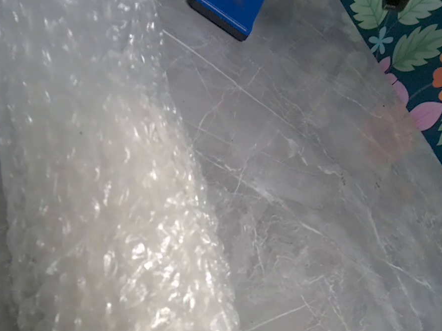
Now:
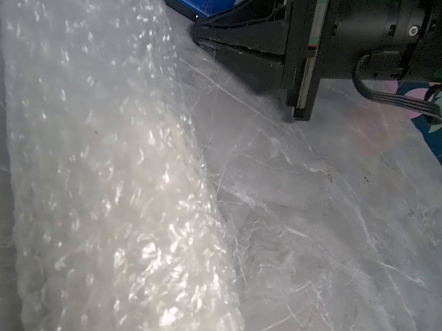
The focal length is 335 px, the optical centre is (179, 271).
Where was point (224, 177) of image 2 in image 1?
[245, 172]
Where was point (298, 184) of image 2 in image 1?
[313, 184]
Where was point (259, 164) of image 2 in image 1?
[277, 162]
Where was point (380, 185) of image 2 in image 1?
[390, 191]
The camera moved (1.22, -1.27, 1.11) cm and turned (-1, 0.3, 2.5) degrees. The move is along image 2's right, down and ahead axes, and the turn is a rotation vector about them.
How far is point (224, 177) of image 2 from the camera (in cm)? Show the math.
Match in image 1: (245, 172)
Lens distortion: small, but non-square pixels can throw off triangulation
Depth ≈ 22.6 cm
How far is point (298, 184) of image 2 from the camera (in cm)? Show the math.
Match in image 1: (313, 184)
Lens distortion: small, but non-square pixels can throw off triangulation
Depth ≈ 26.3 cm
